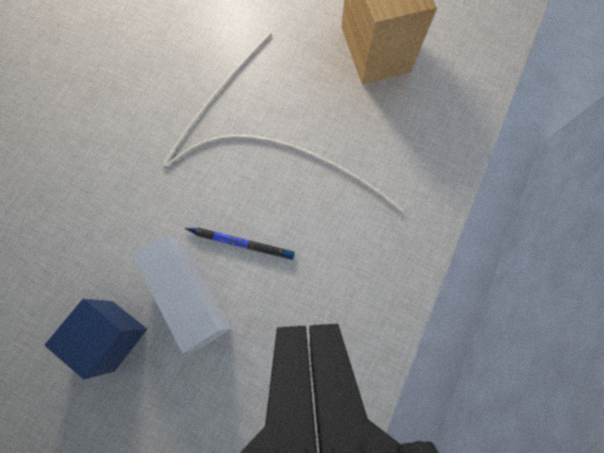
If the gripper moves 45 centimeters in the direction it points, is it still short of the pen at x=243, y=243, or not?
No
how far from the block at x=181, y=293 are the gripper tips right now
Approximately 21.1 centimeters
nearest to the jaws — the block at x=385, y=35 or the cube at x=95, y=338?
The cube
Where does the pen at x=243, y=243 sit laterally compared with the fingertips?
5.1 centimeters left
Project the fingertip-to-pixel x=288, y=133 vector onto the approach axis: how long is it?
Approximately 30.9 centimeters
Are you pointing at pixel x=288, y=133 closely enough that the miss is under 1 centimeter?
No
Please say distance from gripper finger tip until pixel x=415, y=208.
Approximately 28.1 centimeters
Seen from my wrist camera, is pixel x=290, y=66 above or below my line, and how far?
9.4 centimeters up
